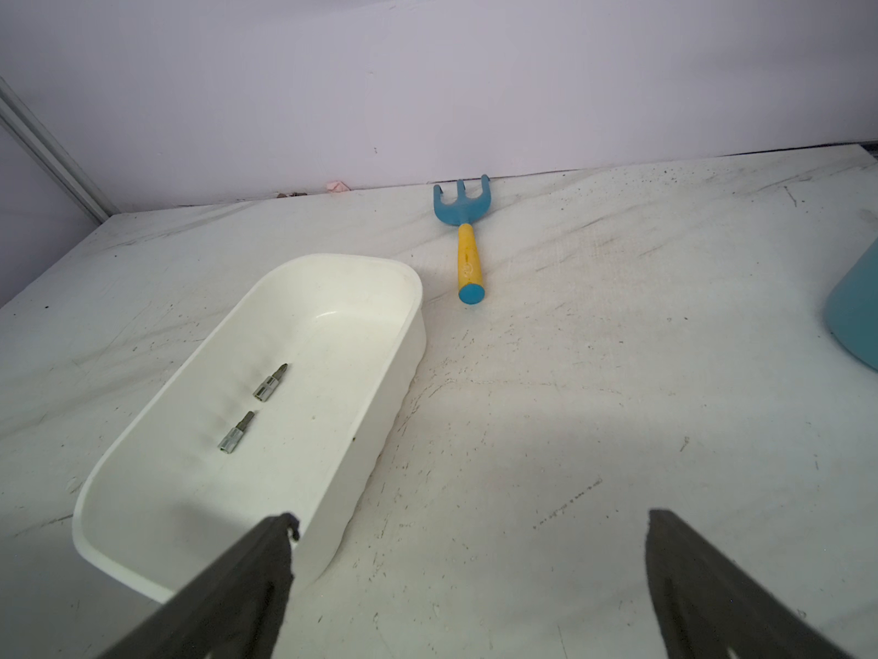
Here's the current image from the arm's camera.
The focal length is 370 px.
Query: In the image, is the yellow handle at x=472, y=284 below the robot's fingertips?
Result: no
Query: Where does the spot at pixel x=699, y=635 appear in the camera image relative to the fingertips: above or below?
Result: below
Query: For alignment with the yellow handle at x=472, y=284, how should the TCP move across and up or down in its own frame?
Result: right: 0.2 inches, down: 1.5 inches
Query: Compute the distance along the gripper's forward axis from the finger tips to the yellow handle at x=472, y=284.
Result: 10.5 inches
